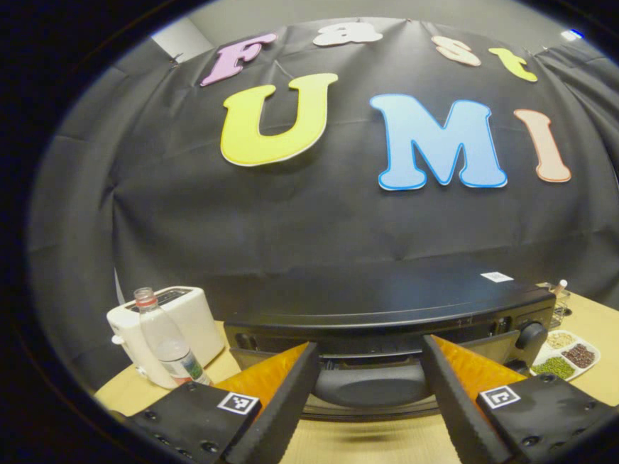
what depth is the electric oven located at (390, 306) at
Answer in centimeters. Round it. 19cm
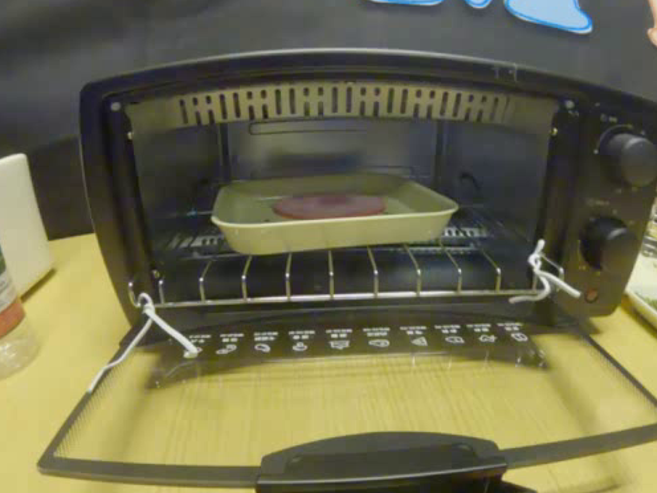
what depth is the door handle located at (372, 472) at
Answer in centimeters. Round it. 12cm
